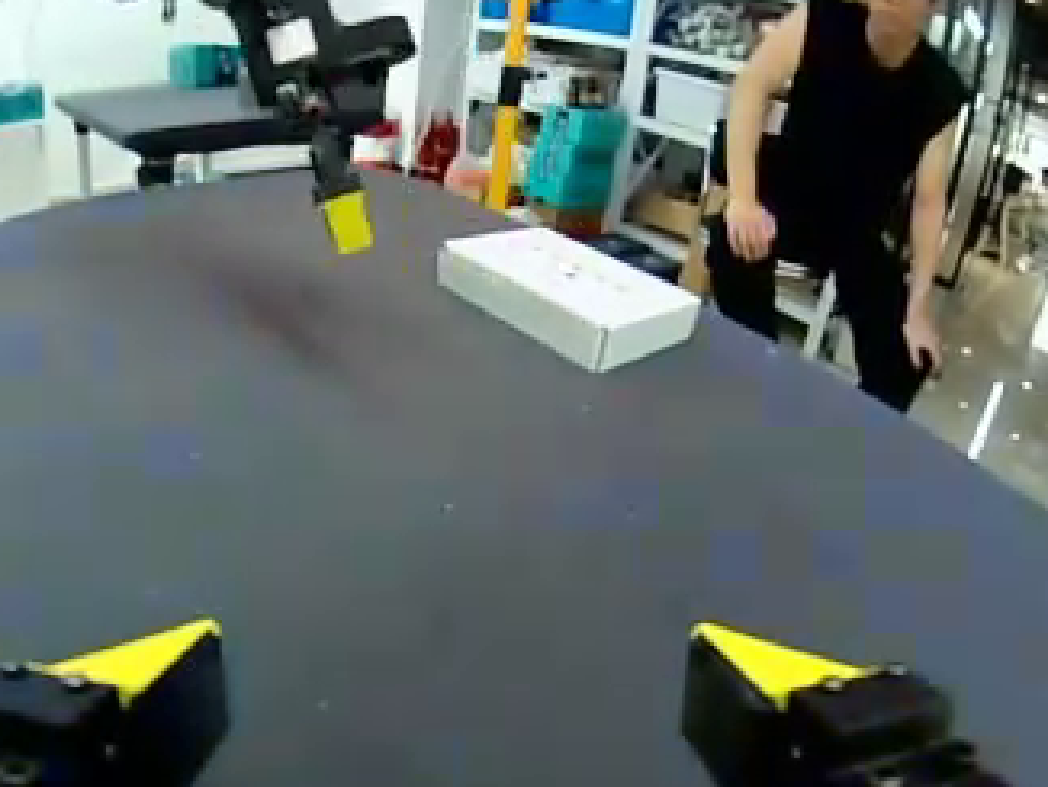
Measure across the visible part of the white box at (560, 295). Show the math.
True span ~ 22.8 cm
Edges: (447, 244), (673, 346)
Span in the image = sqrt((673 - 447)**2 + (346 - 244)**2) = 248 px
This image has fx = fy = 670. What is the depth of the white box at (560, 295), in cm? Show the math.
Depth = focal length * true span / span in the image = 670 * 22.8 / 248 = 61.6 cm
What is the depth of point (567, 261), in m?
0.629
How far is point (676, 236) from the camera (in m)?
2.963
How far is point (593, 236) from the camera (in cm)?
308.8
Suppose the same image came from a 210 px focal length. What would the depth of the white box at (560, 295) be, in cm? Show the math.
Depth = focal length * true span / span in the image = 210 * 22.8 / 248 = 19.3 cm
